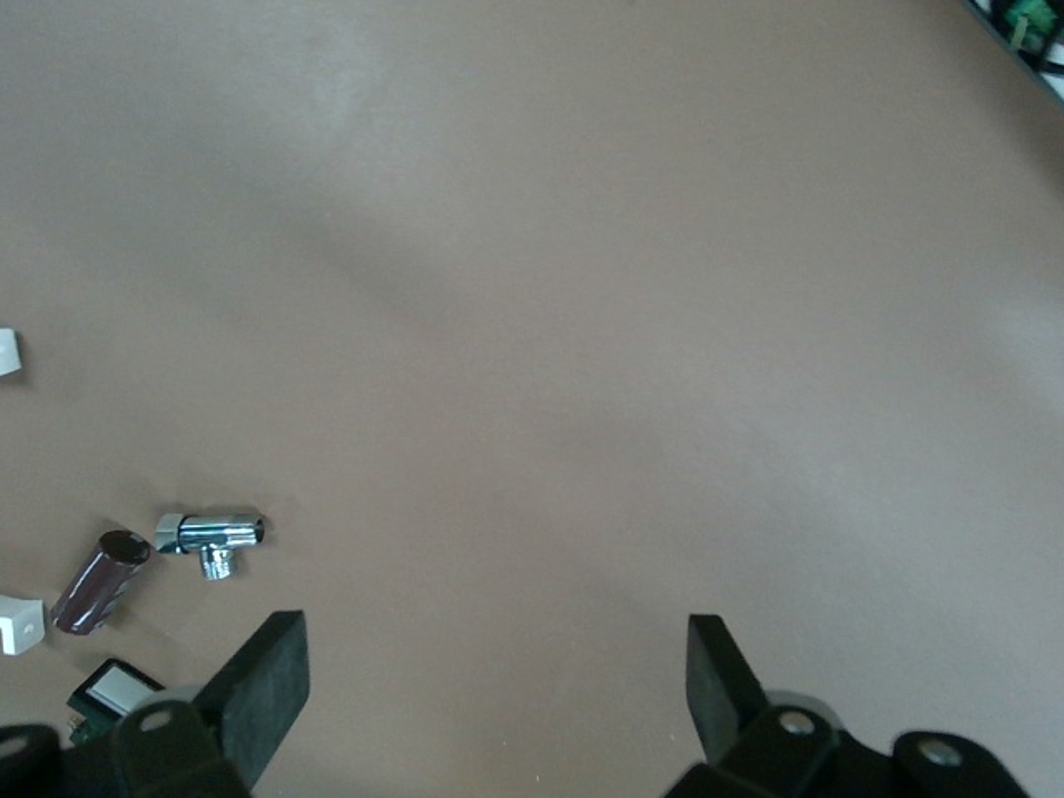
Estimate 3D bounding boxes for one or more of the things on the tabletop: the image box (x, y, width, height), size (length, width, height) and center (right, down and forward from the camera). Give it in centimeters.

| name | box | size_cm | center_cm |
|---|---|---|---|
| chrome pipe fitting | [155, 514, 109, 66] | [6.1, 3.9, 2.1] | [-19.4, 9.0, 39.4] |
| dark brown cylinder | [52, 530, 99, 105] | [6.5, 2.9, 2.7] | [-26.2, 11.1, 39.6] |

